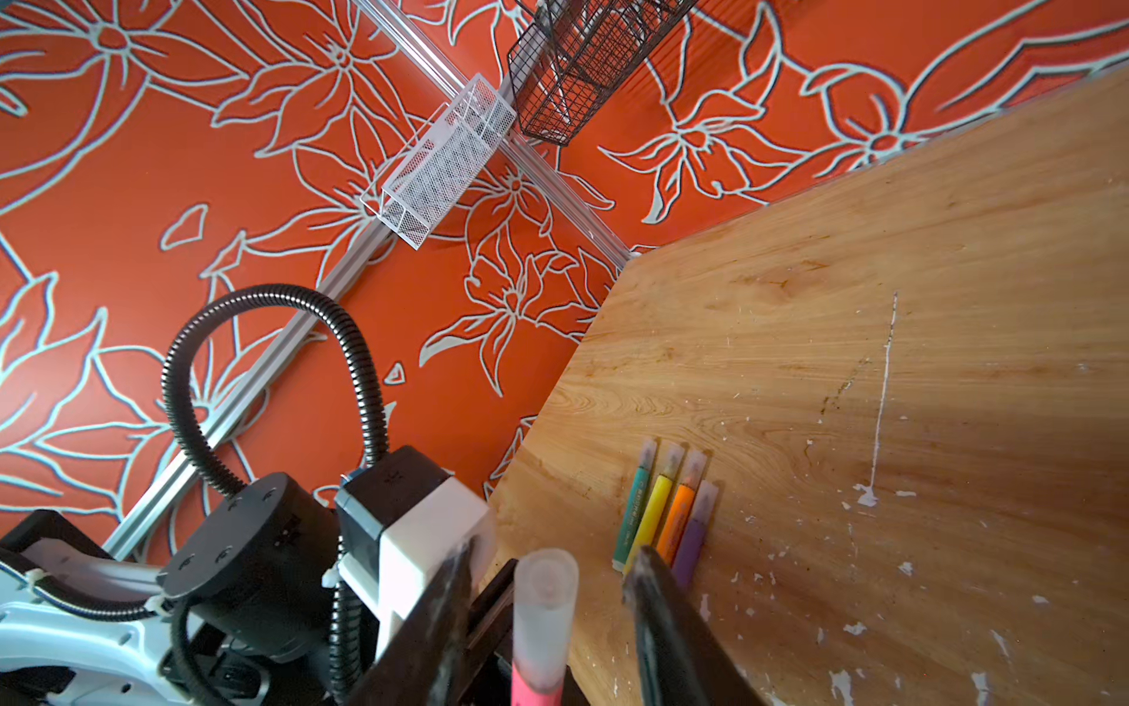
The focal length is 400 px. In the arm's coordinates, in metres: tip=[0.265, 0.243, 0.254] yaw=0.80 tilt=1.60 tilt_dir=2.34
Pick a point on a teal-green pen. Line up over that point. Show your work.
Teal-green pen: at (633, 516)
Spot straight below the gripper: (547, 567)
Offset right in the picture ≈ -0.115 m, ignoring height (the point only appears right of the landing spot because of the viewpoint)
Offset up in the picture ≈ 0.236 m
Picture right, in the arm's axes = (cos(yaw), sin(yaw)) = (cos(0.80), sin(0.80)) = (0.697, 0.717)
Picture up, in the arm's axes = (-sin(yaw), cos(yaw)) = (-0.717, 0.697)
Move = offset right × picture right + offset up × picture up = -0.115 × (0.697, 0.717) + 0.236 × (-0.717, 0.697) = (-0.249, 0.082) m
Target = tip + move = (0.265, 0.243) + (-0.249, 0.082) = (0.016, 0.325) m
Distance to move = √((-0.249)² + 0.082²) = 0.262 m
Lined up to begin with (within 0.02 m)? 0.262 ≥ 0.02, so no
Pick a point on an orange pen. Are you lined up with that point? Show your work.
Orange pen: at (695, 464)
Spot straight below the gripper: (547, 567)
Offset right in the picture ≈ -0.032 m, ignoring height (the point only appears right of the landing spot because of the viewpoint)
Offset up in the picture ≈ 0.238 m
Picture right, in the arm's axes = (cos(yaw), sin(yaw)) = (cos(0.80), sin(0.80)) = (0.697, 0.717)
Picture up, in the arm's axes = (-sin(yaw), cos(yaw)) = (-0.717, 0.697)
Move = offset right × picture right + offset up × picture up = -0.032 × (0.697, 0.717) + 0.238 × (-0.717, 0.697) = (-0.193, 0.143) m
Target = tip + move = (0.265, 0.243) + (-0.193, 0.143) = (0.072, 0.386) m
Distance to move = √((-0.193)² + 0.143²) = 0.240 m
Lined up (within 0.02 m)? 0.240 ≥ 0.02, so no
